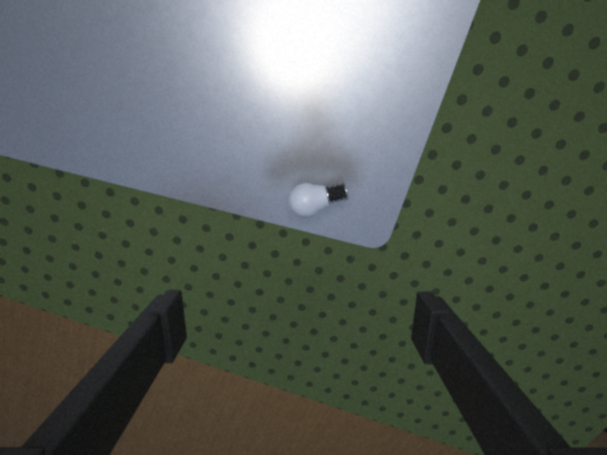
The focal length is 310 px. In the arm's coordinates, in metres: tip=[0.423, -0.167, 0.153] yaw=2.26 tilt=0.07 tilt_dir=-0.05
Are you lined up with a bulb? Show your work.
Bulb: pixel (314, 198)
Spot straight below the gripper: (307, 217)
Gap right in the image ~ 0.005 m
Gap up in the image ~ 0.018 m
Image right, in the arm's axes = (cos(yaw), sin(yaw)) = (cos(2.26), sin(2.26)) = (-0.636, 0.772)
Image up, in the arm's axes = (-sin(yaw), cos(yaw)) = (-0.772, -0.636)
Move = gap right * image right + gap up * image up = 0.005 * (-0.636, 0.772) + 0.018 * (-0.772, -0.636) = (-0.017, -0.008) m
Target = tip + move = (0.423, -0.167) + (-0.017, -0.008) = (0.406, -0.175) m
Distance to move = sqrt((-0.017)**2 + (-0.008)**2) = 0.019 m
Lined up (within 0.02 m)? 0.019 < 0.02, so yes
